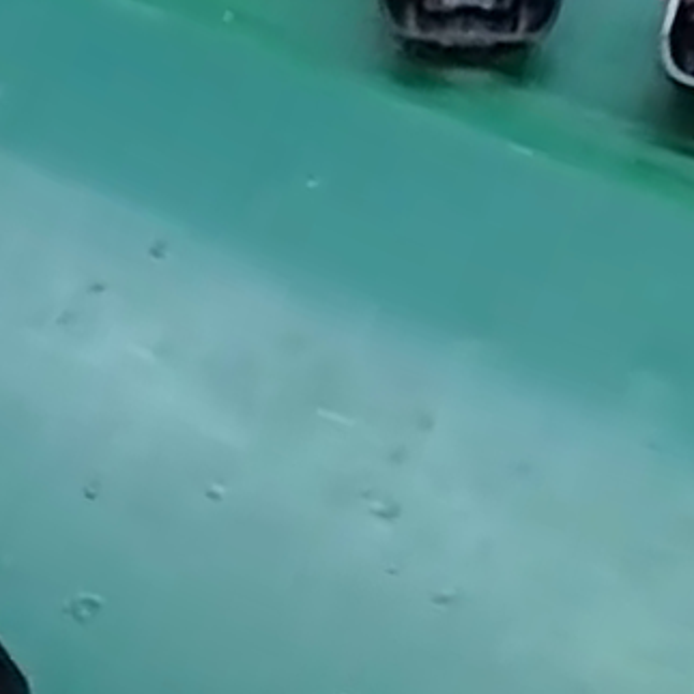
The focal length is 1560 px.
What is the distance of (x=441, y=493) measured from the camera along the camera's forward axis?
327mm

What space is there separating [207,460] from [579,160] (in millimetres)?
116

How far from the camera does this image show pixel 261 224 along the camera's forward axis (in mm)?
357

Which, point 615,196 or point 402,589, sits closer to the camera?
point 402,589

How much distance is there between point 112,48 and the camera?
1.239 ft

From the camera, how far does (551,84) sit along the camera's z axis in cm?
38.8

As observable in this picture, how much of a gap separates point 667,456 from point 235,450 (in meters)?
0.092

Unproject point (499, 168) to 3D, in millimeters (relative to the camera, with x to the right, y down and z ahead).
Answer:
(36, -41, 367)

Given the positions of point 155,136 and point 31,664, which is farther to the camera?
point 155,136

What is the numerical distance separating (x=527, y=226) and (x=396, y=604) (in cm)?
9.6

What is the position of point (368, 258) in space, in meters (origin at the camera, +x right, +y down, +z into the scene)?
(0.005, -0.020, 0.353)

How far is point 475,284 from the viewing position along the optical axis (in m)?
0.352

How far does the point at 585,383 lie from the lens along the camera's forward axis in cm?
34.0

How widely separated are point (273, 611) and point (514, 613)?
0.049 metres

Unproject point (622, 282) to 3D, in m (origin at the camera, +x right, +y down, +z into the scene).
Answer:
(0.062, -0.014, 0.353)

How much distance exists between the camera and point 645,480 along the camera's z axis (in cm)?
32.9

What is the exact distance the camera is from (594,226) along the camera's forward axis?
0.360 m

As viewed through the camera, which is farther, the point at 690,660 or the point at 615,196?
the point at 615,196

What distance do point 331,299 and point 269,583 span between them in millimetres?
67

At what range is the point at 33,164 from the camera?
1.190 feet

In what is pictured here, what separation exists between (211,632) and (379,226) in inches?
3.99
